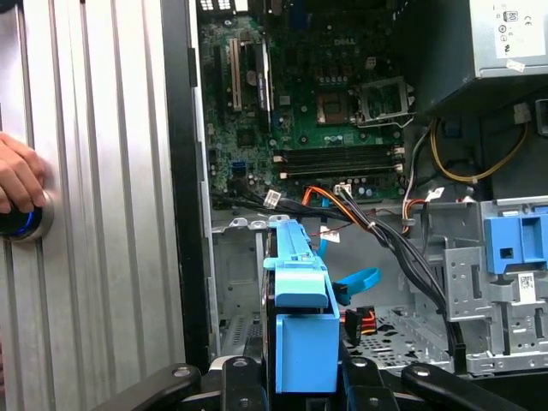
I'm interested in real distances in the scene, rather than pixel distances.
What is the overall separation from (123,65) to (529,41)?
1.465ft

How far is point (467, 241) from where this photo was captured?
302 mm

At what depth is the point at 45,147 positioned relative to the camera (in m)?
0.44

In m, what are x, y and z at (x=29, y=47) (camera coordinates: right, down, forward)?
(-0.319, -0.213, 0.441)

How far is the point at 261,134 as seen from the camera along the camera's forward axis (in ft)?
1.40

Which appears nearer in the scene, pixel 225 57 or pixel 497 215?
pixel 497 215

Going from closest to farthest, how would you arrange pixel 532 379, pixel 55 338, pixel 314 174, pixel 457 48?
pixel 532 379
pixel 457 48
pixel 314 174
pixel 55 338

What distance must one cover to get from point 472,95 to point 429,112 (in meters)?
0.06

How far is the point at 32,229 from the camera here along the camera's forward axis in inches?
16.36

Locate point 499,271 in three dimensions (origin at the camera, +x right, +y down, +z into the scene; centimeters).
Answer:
(18.4, 5.0, 27.2)

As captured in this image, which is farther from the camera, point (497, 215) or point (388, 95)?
point (388, 95)

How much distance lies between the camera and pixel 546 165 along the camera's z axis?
324mm

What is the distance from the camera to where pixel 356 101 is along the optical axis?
42.4cm

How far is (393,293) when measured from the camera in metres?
0.44

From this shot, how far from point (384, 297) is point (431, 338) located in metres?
0.11

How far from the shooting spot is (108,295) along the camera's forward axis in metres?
0.44

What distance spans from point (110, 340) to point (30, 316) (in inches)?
4.22
